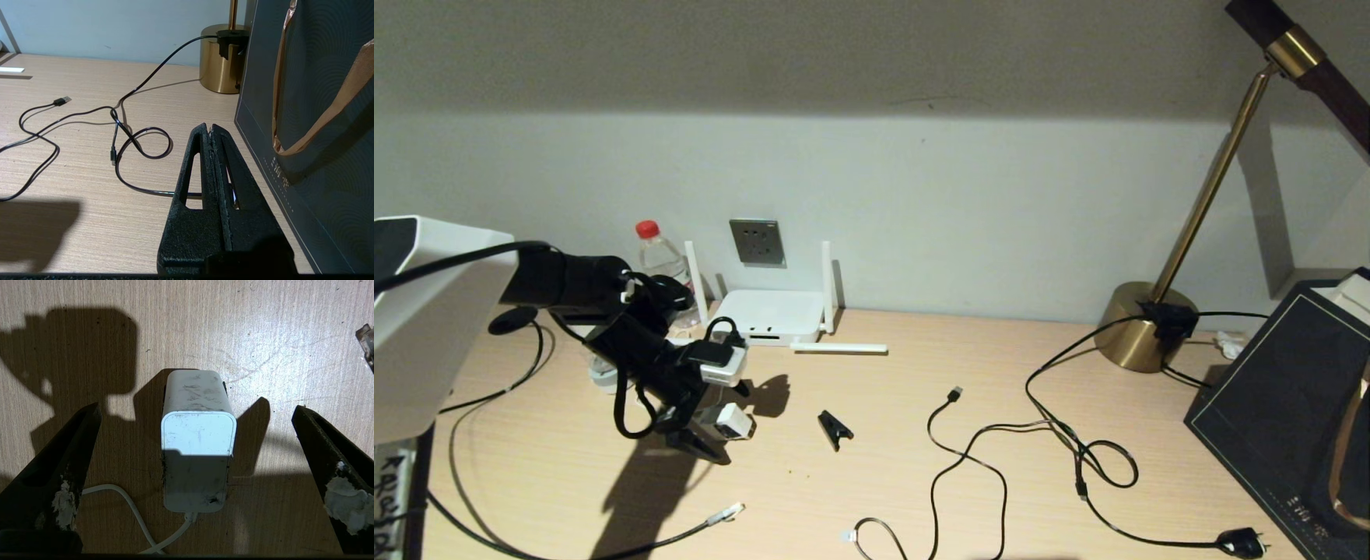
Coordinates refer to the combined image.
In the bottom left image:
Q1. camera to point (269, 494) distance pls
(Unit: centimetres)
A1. 16.5 centimetres

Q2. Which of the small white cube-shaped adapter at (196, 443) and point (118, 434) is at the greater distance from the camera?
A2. point (118, 434)

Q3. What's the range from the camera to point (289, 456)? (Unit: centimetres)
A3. 15.9 centimetres

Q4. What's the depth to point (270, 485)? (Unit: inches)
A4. 6.4 inches

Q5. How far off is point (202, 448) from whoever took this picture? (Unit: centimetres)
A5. 9.6 centimetres

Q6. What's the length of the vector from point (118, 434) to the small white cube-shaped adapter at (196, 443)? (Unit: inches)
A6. 2.7 inches

